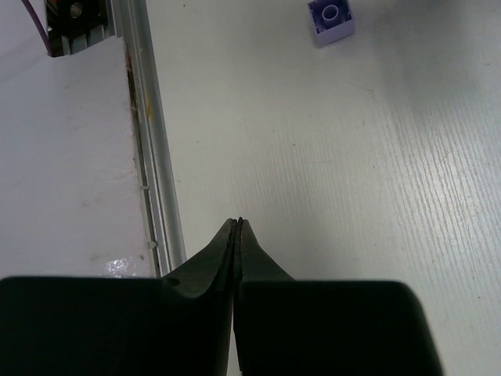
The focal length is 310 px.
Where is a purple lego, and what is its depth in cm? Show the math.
Position in the image: (333, 19)
Edges: (313, 24), (352, 15)
Span in the image = √((352 - 313)² + (24 - 15)²) = 40 px
Actual span ≈ 3.2 cm
Distance = focal length × actual span / span in the image = 310 × 3.2 / 40 = 24.8 cm
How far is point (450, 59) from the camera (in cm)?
23.8
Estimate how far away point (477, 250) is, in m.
0.23
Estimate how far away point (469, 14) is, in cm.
23.5
